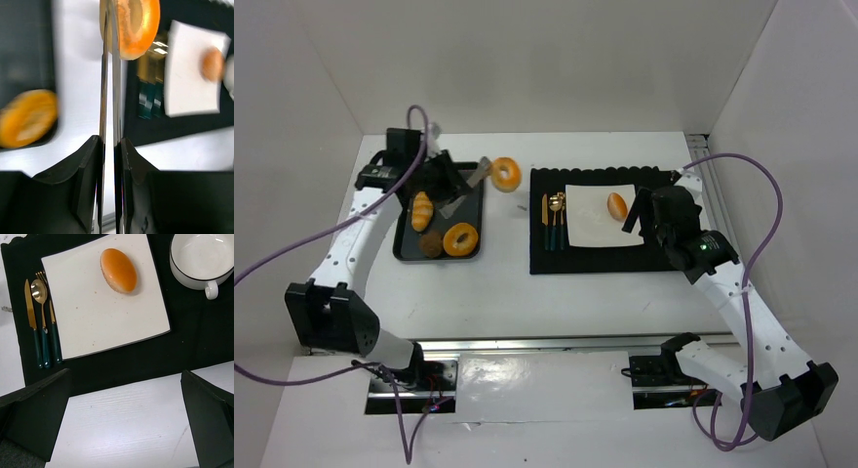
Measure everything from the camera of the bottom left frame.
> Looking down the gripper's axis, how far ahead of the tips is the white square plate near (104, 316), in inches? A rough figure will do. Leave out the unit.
8
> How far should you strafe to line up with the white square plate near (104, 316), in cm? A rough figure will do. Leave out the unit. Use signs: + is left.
+5
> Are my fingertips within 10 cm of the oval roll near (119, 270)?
No
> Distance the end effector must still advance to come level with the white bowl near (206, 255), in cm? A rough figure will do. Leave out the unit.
25
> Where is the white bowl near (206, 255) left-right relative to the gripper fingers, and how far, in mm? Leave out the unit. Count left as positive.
-128
